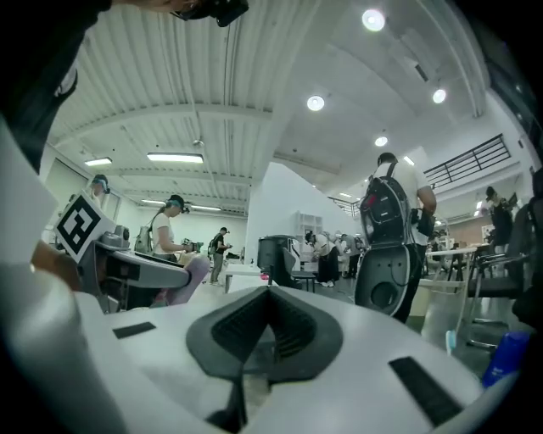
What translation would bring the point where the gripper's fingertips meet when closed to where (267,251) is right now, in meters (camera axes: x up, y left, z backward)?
(-0.459, 0.058, -2.046)

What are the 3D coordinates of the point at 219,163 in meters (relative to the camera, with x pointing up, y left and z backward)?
(1.266, 1.130, -2.522)

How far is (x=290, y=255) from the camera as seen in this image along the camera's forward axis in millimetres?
1816

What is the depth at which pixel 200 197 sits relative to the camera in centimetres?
402.6

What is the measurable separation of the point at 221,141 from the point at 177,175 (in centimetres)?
165.2

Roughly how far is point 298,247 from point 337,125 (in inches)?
186.44

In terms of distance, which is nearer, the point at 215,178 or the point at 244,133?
the point at 244,133

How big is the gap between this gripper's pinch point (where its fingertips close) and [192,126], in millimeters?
2420

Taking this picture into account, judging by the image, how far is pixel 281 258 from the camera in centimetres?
205.6

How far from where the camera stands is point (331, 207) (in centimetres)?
410.0

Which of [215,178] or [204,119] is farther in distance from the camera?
[215,178]

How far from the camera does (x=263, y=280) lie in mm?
1207

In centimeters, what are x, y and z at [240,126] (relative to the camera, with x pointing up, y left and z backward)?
(143.2, 46.7, -164.6)

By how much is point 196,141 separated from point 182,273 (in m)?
2.044

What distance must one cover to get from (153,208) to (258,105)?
5.006 meters

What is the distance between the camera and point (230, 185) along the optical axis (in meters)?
3.463

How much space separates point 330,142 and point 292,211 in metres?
3.859

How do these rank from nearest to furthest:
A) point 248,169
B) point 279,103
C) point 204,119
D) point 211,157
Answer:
1. point 279,103
2. point 204,119
3. point 211,157
4. point 248,169

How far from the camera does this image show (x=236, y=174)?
2.959m

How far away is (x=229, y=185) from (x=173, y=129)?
2.059 meters

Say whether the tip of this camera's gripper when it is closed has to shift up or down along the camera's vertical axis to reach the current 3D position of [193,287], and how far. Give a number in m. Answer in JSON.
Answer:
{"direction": "down", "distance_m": 0.049}

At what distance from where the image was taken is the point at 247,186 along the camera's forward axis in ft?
10.404

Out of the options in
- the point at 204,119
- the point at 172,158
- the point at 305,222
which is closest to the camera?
the point at 204,119

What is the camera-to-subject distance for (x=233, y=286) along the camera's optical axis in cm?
98.9

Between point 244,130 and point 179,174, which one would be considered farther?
point 179,174

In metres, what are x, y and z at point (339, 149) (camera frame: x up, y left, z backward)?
(3.269, -3.099, -4.964)

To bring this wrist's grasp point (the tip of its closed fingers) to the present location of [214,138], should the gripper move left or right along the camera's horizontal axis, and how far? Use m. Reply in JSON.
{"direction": "left", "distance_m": 0.963}
